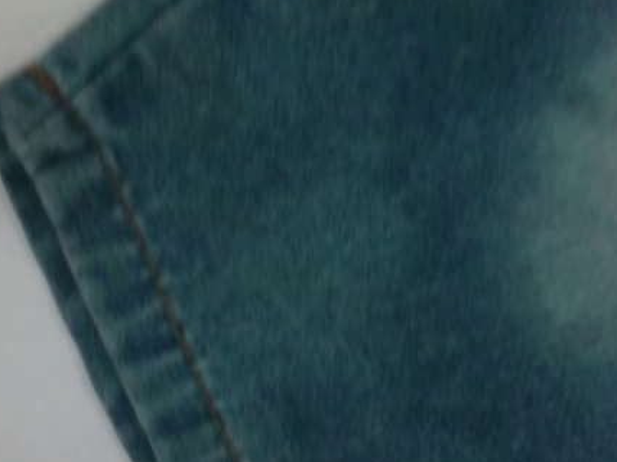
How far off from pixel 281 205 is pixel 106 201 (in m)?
0.04

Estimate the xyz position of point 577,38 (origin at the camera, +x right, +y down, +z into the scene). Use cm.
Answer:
(5.2, -3.7, 17.9)

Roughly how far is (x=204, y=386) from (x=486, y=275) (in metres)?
0.06

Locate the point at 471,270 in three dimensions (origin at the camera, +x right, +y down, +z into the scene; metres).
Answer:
(0.033, 0.008, 0.182)

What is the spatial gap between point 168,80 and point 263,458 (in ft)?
0.27

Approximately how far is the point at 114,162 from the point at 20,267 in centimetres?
3.1

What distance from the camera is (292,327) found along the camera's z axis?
185mm

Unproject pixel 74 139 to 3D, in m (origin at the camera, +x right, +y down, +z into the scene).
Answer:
(-0.050, -0.020, 0.187)

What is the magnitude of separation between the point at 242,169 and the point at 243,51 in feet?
0.08

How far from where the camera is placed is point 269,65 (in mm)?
183

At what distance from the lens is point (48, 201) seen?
18.7 centimetres

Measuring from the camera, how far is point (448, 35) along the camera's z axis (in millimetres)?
180

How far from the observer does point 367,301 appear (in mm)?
184

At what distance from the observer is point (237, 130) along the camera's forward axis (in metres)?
0.18

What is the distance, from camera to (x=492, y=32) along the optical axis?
0.18m

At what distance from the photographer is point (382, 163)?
183 mm

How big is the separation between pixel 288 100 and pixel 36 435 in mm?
91

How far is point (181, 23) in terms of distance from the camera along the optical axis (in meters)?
0.18
